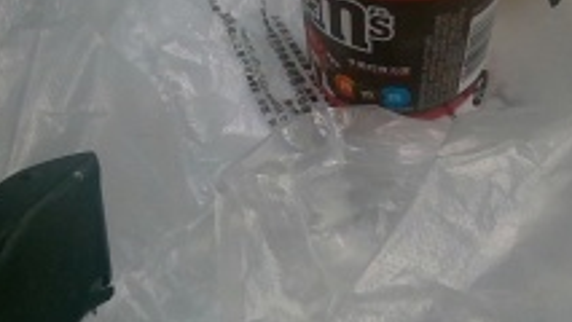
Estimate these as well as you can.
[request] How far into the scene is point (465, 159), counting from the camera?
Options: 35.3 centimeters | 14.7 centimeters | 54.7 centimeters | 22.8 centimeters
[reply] 14.7 centimeters
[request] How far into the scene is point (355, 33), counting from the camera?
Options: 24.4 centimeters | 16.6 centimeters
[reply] 16.6 centimeters
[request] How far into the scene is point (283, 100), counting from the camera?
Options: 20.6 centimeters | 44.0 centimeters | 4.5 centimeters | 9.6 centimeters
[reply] 20.6 centimeters
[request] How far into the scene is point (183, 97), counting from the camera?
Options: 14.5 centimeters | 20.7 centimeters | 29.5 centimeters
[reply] 20.7 centimeters
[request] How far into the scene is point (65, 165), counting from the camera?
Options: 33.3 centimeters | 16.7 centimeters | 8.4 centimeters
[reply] 8.4 centimeters
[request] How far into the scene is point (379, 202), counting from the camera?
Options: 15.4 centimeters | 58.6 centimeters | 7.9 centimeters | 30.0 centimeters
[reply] 15.4 centimeters
